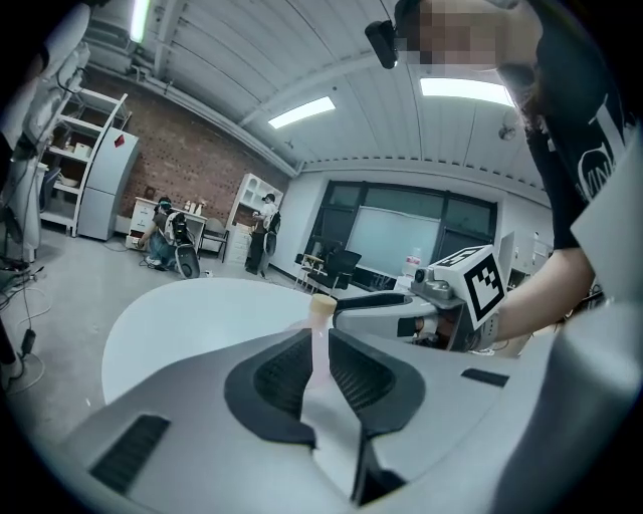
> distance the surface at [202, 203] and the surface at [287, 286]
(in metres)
about 2.36 m
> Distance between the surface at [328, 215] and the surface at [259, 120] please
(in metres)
about 2.50 m
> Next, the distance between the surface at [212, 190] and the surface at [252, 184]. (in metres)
about 0.84 m
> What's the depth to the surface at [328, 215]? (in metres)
about 3.51 m
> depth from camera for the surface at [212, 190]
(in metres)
about 2.51 m
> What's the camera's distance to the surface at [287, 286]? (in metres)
about 2.68 m
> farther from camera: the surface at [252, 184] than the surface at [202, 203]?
yes
